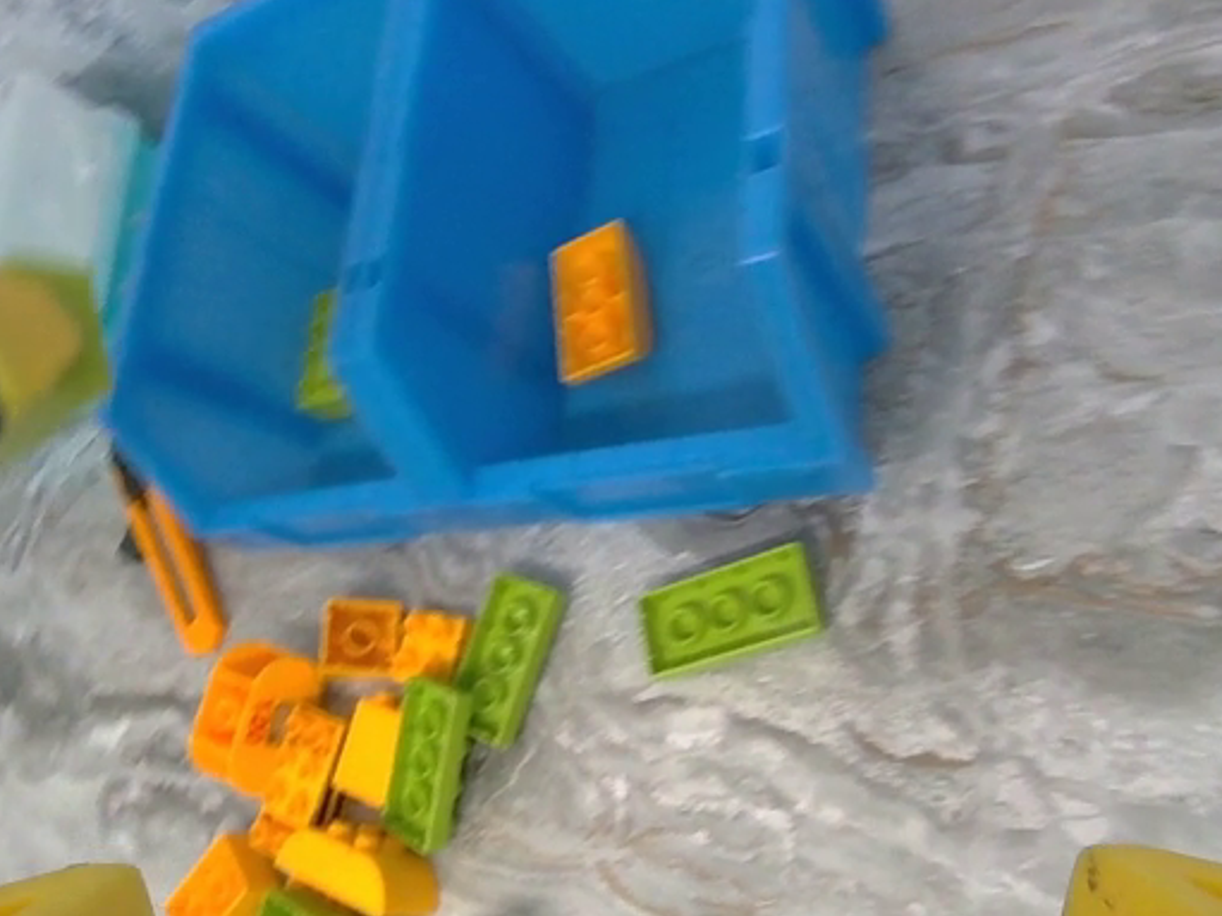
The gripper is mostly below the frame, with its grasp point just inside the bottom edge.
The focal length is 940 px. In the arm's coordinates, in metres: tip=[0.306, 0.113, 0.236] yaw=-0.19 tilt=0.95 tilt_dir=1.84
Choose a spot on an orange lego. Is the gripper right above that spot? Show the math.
Orange lego: pixel (599, 269)
Spot straight below the gripper: (1010, 896)
Offset right in the picture: about -0.110 m
Offset up in the picture: about 0.243 m
Picture right, in the arm's axes = (cos(yaw), sin(yaw)) = (cos(-0.19), sin(-0.19)) = (0.982, -0.189)
Picture up, in the arm's axes = (-sin(yaw), cos(yaw)) = (0.189, 0.982)
Move = offset right * picture right + offset up * picture up = -0.110 * (0.982, -0.189) + 0.243 * (0.189, 0.982) = (-0.062, 0.259) m
Goal = tip + move = (0.306, 0.113) + (-0.062, 0.259) = (0.244, 0.372) m
Length of the move = sqrt((-0.062)^2 + 0.259^2) = 0.266 m
Lined up (within 0.02 m)? 0.266 >= 0.02, so no
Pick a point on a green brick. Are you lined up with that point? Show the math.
Green brick: pixel (752, 603)
Spot straight below the gripper: (1010, 896)
Offset right in the picture: about -0.064 m
Offset up in the picture: about 0.097 m
Picture right, in the arm's axes = (cos(yaw), sin(yaw)) = (cos(-0.19), sin(-0.19)) = (0.982, -0.189)
Picture up, in the arm's axes = (-sin(yaw), cos(yaw)) = (0.189, 0.982)
Move = offset right * picture right + offset up * picture up = -0.064 * (0.982, -0.189) + 0.097 * (0.189, 0.982) = (-0.045, 0.107) m
Goal = tip + move = (0.306, 0.113) + (-0.045, 0.107) = (0.261, 0.220) m
Length of the move = sqrt((-0.045)^2 + 0.107^2) = 0.116 m
Lined up (within 0.02 m)? 0.116 >= 0.02, so no
